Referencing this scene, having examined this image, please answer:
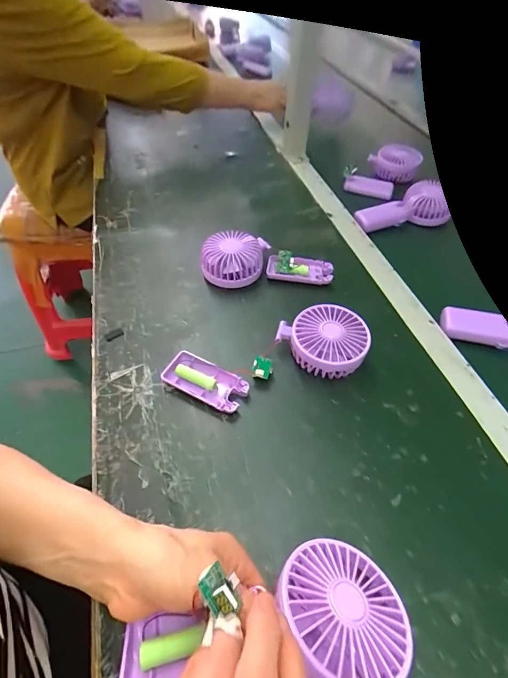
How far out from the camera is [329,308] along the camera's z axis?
417mm

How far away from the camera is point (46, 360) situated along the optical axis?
131.8 cm

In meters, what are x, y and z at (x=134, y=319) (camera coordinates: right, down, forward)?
(-0.155, -0.025, 0.451)

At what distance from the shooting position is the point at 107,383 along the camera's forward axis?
0.393 meters

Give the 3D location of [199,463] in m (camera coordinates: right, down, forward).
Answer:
(-0.053, 0.121, 0.337)

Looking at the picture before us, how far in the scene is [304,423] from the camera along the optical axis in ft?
1.208

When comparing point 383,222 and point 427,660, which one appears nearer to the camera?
point 427,660

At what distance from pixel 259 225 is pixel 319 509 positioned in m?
0.442

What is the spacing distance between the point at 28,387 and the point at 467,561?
4.196ft

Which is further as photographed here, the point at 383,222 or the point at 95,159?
the point at 95,159

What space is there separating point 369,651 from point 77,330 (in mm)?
1227

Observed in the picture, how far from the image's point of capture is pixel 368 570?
0.251m

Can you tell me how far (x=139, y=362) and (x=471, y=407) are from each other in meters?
0.383

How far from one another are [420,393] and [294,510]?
19.6 centimetres

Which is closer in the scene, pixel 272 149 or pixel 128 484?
pixel 128 484

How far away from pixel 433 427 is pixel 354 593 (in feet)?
0.658

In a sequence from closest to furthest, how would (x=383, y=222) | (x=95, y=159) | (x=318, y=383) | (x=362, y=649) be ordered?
(x=362, y=649), (x=318, y=383), (x=383, y=222), (x=95, y=159)

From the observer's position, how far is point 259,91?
2.792ft

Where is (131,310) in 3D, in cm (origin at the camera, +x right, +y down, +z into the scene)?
(-16.3, -3.7, 46.2)

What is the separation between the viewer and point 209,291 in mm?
495

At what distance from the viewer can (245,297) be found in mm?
493

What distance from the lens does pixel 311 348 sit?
379 millimetres

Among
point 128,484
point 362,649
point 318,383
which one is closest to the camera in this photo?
point 362,649
